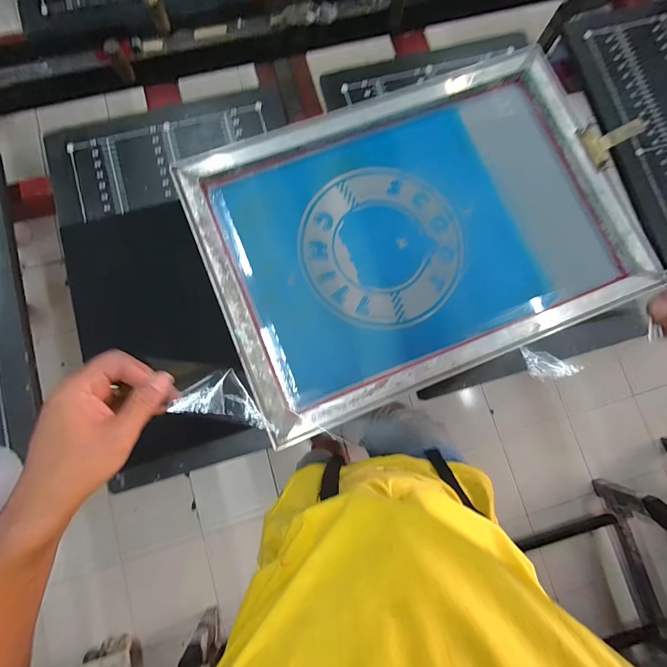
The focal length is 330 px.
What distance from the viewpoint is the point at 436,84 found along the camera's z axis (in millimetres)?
582

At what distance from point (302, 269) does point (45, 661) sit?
73.33 inches

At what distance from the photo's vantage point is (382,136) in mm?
568

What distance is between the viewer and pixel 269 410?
47.6 centimetres

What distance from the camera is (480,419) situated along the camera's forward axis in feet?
4.72

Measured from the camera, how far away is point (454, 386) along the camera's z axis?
0.52 metres

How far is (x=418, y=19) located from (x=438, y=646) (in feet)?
2.98

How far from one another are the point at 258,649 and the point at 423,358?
383mm

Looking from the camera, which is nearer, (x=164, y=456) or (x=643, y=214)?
(x=164, y=456)

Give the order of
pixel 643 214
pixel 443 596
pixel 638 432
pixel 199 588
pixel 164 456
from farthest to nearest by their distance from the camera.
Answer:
pixel 638 432
pixel 199 588
pixel 643 214
pixel 164 456
pixel 443 596

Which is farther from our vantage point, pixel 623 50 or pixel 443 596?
pixel 623 50

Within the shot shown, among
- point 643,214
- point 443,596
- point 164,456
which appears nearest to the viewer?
point 443,596

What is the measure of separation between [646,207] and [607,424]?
1.32 metres

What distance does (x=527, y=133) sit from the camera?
58.3cm

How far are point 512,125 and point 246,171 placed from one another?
0.48m

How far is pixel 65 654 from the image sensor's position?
4.124 feet

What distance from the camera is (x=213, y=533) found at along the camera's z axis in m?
1.31

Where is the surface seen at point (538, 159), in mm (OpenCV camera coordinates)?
(365, -310, 584)

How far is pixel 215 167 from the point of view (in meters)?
0.53

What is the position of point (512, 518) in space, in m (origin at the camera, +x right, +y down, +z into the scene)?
(0.737, 0.762, 1.339)

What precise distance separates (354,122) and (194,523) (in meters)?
1.47

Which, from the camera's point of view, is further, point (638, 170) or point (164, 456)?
point (638, 170)

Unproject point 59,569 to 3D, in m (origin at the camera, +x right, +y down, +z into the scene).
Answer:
(-1.043, 0.898, 1.258)
